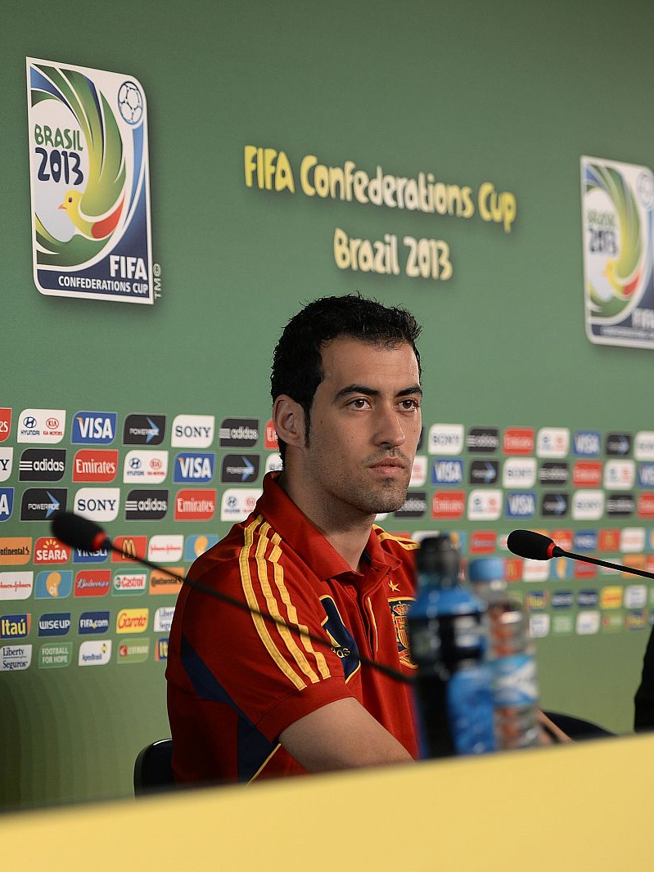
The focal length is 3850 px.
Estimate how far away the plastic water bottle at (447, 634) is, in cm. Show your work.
Edge pixels: (437, 535), (459, 756)
Actual span across the line of sight ≈ 18.5 cm
Apparent span = √((459 - 437)² + (756 - 535)²) = 222 px
Distance = focal length × actual span / apparent span = 3850 × 18.5 / 222 = 320.8 cm
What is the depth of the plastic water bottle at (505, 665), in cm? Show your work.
Edge pixels: (489, 557), (523, 749)
Actual span across the line of sight ≈ 16.2 cm
Apparent span = √((523 - 489)² + (749 - 557)²) = 195 px
Distance = focal length × actual span / apparent span = 3850 × 16.2 / 195 = 319.8 cm
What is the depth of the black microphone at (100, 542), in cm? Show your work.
Edge pixels: (49, 523), (412, 678)
Actual span across the line of sight ≈ 35.9 cm
Apparent span = √((412 - 49)² + (678 - 523)²) = 395 px
Distance = focal length × actual span / apparent span = 3850 × 35.9 / 395 = 349.9 cm
